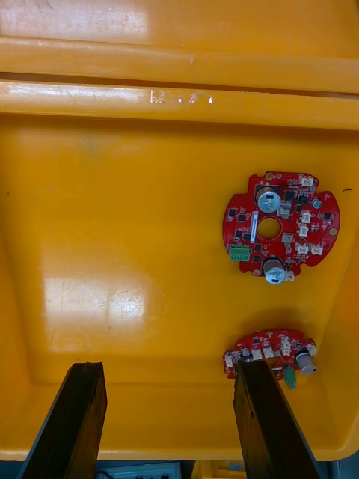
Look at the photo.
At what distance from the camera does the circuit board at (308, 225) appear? Approx. 23.1 centimeters.
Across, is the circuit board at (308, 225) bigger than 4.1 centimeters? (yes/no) Yes.
